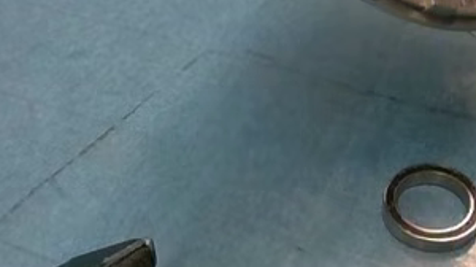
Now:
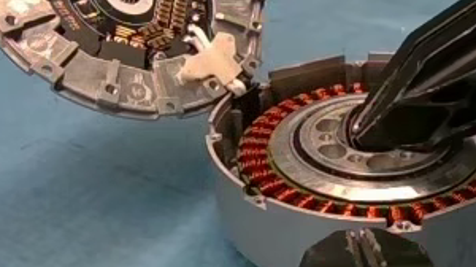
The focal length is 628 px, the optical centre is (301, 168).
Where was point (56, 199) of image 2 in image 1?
[284, 144]
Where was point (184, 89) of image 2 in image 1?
out of view
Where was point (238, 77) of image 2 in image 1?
out of view
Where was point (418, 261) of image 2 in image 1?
on the gripper
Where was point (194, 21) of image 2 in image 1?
out of view
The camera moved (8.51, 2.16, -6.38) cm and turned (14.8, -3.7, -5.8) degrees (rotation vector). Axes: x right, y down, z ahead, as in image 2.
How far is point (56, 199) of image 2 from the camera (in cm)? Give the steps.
In image 1: (284, 144)
Lens distortion: small
Without the rotation = (284, 144) rotated by (-14.8, 3.7, 5.8) degrees = (319, 309)
Disparity in x = 319 − 56 = 263 px
Pixels from centre = 319 − 301 = 18 px
Depth = (focal length × move right − pixels from centre × move ahead) ÷ disparity = (628 × 8.51 − 18 × (-6.38)) ÷ 263 = (5344.28 − (-114.84)) ÷ 263 = 5459.12 ÷ 263 = 20.8 cm
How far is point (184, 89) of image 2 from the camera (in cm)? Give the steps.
In image 1: out of view, so can't triangulate
Depth ≈ 18.7 cm
